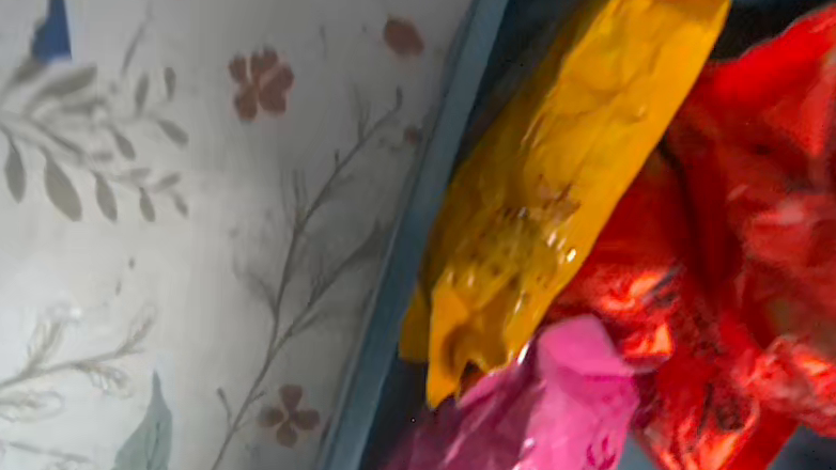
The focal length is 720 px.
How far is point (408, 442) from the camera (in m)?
0.15
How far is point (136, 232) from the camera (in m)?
0.17
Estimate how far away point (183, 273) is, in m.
0.18
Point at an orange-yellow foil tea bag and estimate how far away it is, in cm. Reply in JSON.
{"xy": [539, 185], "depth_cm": 14.2}
